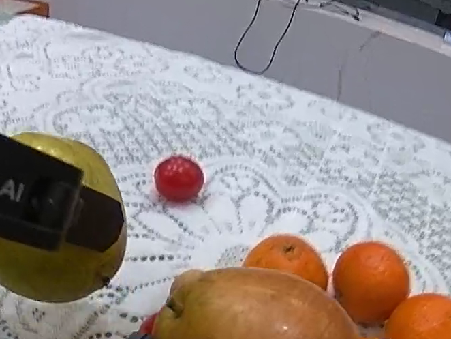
- estimated width of the cherry tomato near [177, 179]: 3 centimetres
- the cherry tomato near [177, 179] camera distance: 32 centimetres
- depth reading for the orange near [287, 253]: 26 centimetres
